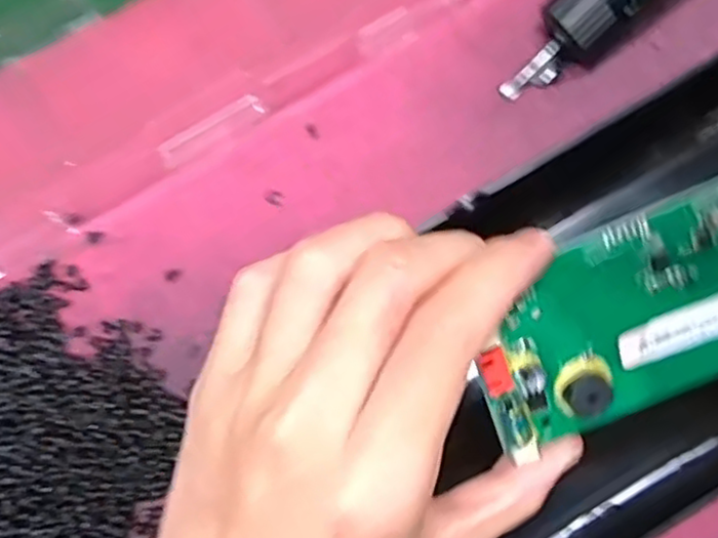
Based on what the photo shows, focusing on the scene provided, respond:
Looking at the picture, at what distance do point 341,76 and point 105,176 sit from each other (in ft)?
0.368

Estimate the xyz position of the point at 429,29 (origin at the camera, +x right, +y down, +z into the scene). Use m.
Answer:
(0.034, -0.106, 0.342)

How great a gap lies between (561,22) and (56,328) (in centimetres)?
24.8

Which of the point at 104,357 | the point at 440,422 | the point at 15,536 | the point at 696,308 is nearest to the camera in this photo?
the point at 440,422

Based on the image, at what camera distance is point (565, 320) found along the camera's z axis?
0.202 m

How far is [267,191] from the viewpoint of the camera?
12.82 inches

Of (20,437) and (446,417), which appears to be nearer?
(446,417)

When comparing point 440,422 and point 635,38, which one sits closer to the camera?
point 440,422

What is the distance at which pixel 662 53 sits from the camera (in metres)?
0.333

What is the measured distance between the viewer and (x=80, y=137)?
1.118 ft

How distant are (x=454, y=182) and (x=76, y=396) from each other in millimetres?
181

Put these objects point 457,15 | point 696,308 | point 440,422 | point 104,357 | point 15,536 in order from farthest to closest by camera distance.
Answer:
point 457,15 → point 104,357 → point 15,536 → point 696,308 → point 440,422

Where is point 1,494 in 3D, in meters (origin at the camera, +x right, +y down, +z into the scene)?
(-0.135, 0.088, 0.281)

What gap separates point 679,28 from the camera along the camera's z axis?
33.6cm

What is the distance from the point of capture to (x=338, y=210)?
32.0 centimetres

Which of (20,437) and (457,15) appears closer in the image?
(20,437)

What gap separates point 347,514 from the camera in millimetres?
157

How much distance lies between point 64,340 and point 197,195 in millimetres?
83

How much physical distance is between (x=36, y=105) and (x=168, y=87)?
0.059m

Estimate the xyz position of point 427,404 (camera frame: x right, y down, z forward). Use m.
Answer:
(0.016, 0.031, 0.161)

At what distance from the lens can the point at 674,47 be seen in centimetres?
33.3

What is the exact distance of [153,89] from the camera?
0.344 m

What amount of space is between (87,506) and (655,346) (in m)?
0.219
